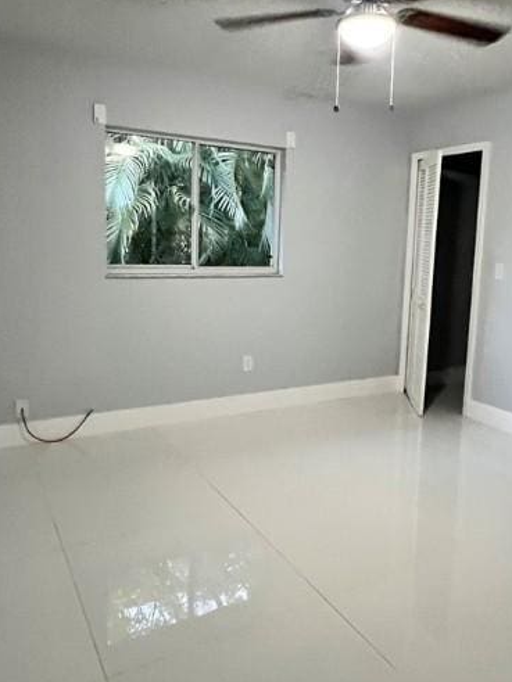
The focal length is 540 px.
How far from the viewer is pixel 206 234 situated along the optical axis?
13.2 feet

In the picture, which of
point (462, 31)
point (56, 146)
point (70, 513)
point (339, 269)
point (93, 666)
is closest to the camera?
point (93, 666)

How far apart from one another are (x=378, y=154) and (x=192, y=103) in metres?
1.66

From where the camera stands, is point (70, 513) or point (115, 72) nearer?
point (70, 513)

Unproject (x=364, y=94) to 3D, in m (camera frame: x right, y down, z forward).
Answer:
(0.83, -1.87, 3.95)

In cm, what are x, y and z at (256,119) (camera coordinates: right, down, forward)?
(1, -164, 393)

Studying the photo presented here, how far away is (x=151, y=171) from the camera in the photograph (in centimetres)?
382

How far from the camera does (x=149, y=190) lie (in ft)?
12.6

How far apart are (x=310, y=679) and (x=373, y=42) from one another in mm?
2332

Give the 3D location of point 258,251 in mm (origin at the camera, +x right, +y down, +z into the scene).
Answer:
(32, -713, 4241)

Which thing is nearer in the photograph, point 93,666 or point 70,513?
point 93,666

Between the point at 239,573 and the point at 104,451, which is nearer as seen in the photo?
the point at 239,573

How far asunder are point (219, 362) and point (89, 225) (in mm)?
1353

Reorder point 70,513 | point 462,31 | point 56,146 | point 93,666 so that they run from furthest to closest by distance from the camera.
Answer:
point 56,146 > point 70,513 > point 462,31 > point 93,666

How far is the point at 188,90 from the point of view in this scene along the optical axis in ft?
12.1

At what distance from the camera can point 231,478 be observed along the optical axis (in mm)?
3127

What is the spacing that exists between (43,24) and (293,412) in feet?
9.90

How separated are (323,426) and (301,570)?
5.90 feet

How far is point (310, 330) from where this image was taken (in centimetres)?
444

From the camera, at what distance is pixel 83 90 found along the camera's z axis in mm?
3418

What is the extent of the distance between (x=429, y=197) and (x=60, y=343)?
301 cm

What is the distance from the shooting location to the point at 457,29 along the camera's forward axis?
88.2 inches

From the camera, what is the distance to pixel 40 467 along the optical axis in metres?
3.25
